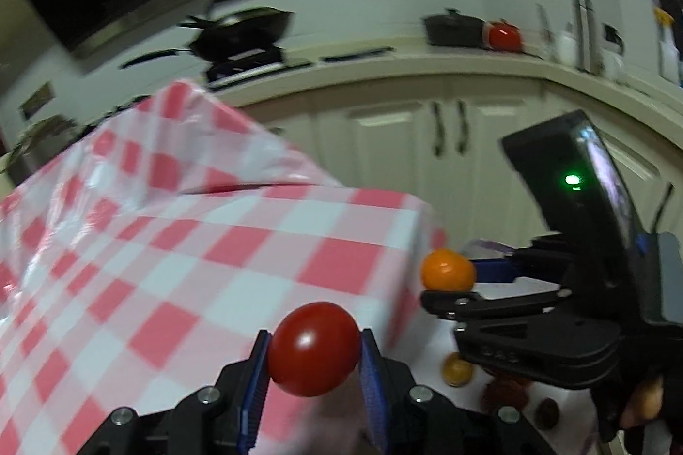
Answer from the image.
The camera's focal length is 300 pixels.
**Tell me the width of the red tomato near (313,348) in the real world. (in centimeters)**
4.1

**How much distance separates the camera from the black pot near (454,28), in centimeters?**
66.0

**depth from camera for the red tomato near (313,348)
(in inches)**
4.2

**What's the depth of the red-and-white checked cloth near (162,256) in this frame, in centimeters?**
29.9

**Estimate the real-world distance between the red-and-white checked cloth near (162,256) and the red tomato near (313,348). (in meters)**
0.258

